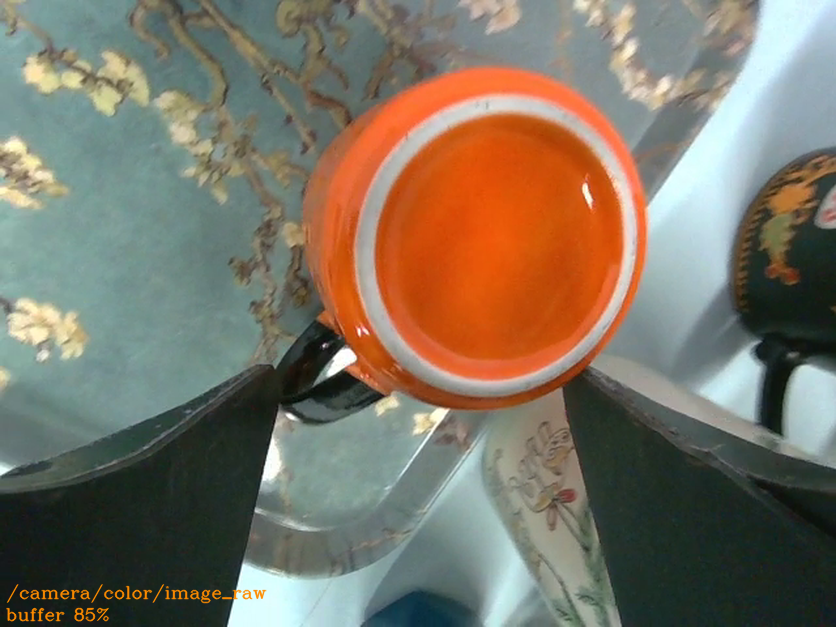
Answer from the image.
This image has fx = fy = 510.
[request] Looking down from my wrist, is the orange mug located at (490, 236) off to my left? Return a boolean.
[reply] false
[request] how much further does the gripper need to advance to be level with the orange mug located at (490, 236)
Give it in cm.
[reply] about 0.8cm
